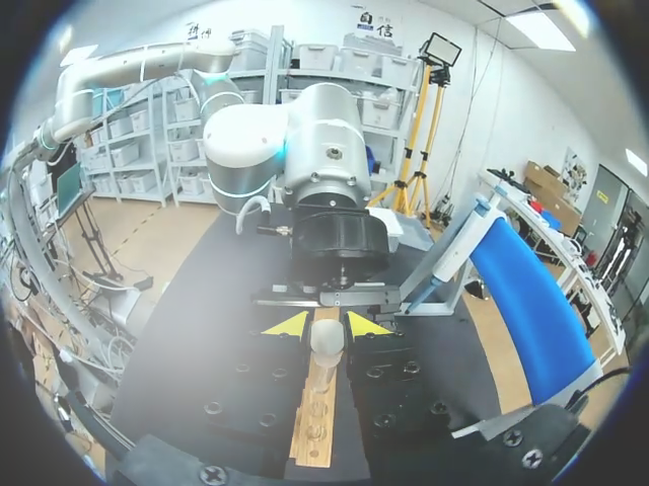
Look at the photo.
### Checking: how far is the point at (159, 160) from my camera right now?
177.9 centimetres

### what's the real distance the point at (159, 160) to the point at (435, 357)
284.4 centimetres

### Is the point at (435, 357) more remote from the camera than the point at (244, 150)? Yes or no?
yes

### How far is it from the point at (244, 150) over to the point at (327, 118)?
9.9 centimetres

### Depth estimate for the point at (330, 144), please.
19.9 centimetres

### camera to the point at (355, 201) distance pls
20.7 centimetres

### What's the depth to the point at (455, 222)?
27.5 centimetres

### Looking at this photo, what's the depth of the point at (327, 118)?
21.4 centimetres

